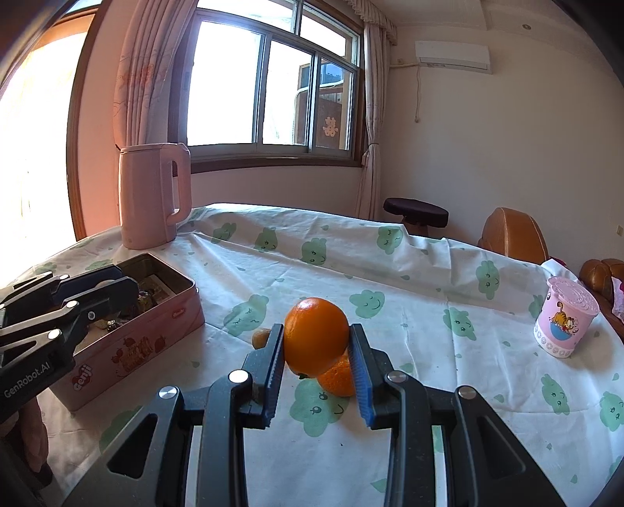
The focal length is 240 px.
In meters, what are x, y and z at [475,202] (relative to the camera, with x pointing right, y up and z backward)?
(1.521, 0.626, -1.832)

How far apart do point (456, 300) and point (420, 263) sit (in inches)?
3.03

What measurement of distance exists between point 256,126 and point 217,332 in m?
1.460

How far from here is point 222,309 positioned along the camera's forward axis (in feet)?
0.855

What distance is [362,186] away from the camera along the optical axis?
220.4 cm

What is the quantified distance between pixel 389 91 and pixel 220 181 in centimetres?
205.9

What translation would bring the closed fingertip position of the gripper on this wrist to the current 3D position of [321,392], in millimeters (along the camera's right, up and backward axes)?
(4, -63, -45)

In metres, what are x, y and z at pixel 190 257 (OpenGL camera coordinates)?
(-0.215, 0.020, -0.375)

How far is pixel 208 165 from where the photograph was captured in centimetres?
110.7

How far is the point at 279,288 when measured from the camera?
30.9cm

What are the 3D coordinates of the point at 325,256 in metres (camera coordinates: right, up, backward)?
(0.017, 0.019, -0.376)

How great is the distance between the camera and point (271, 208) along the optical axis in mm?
455

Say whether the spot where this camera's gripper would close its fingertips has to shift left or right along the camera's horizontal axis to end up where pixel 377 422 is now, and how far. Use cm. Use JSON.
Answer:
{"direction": "right", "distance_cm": 1.9}

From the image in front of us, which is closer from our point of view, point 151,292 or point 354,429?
point 354,429

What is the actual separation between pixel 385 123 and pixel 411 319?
251.7 centimetres

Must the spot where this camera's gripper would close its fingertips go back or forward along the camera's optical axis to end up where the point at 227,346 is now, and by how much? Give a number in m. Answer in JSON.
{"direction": "forward", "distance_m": 0.082}

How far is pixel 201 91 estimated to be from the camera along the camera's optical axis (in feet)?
3.087

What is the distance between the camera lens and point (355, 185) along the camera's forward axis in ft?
7.241

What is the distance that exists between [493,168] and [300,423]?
8.003 ft

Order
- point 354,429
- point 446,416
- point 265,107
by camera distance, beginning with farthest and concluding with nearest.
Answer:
1. point 265,107
2. point 354,429
3. point 446,416

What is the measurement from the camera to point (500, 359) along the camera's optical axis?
0.638 feet

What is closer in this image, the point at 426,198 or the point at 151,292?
the point at 151,292

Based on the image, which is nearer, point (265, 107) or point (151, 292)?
point (151, 292)

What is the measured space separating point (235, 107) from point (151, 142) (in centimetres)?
61.2

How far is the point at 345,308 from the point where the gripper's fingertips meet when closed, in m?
0.156

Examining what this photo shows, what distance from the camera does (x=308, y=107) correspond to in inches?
61.69

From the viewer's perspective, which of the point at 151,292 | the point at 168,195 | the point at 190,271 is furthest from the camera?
the point at 168,195
